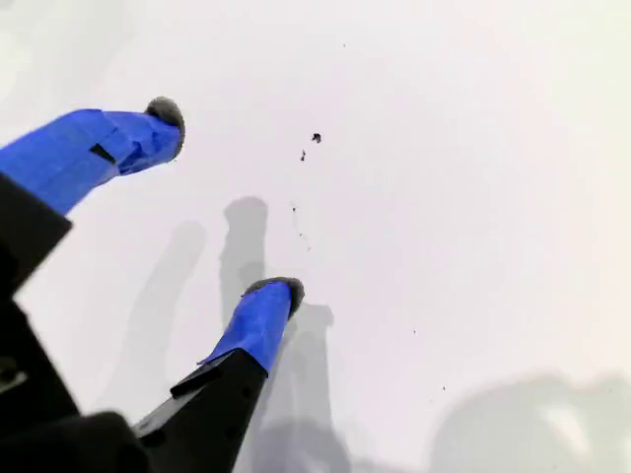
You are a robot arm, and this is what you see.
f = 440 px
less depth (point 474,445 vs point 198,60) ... Point 474,445
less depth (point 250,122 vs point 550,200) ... Point 550,200
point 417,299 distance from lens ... 14.1 cm
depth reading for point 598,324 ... 12.4 cm
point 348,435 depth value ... 14.3 cm
